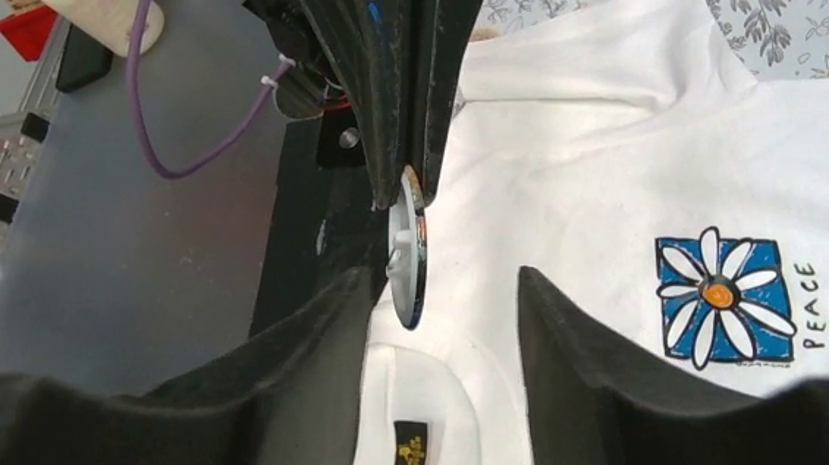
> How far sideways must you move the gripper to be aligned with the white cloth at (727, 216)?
Close to 174 mm to the right.
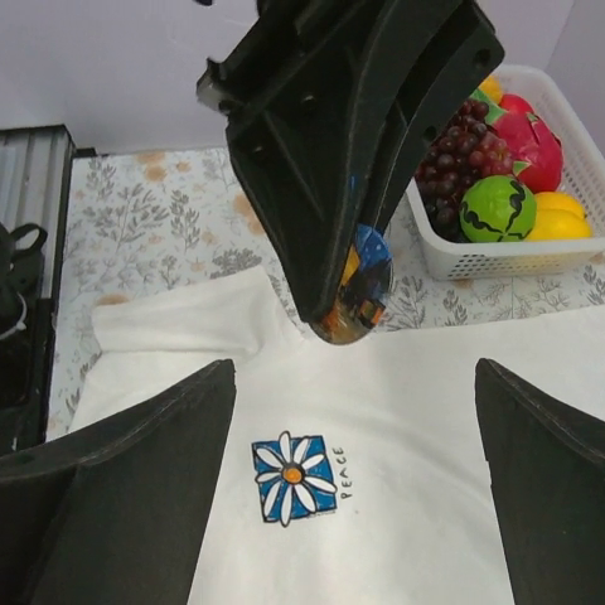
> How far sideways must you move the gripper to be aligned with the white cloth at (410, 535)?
Close to 48 mm to the right.
